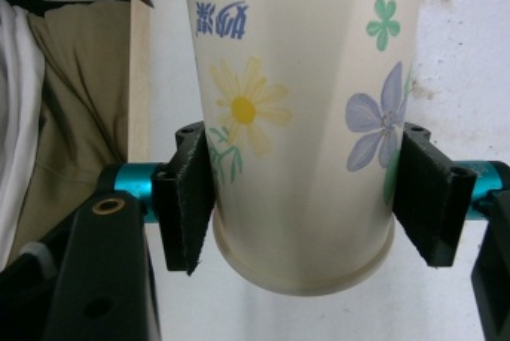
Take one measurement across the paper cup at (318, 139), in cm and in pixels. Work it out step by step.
Real size: about 5.4 cm
Endpoints: (207, 139), (402, 139)
Size in pixels = 402 - 207 = 195 px
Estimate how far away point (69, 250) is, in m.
0.058
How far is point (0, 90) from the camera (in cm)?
25.2
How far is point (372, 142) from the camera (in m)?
0.081
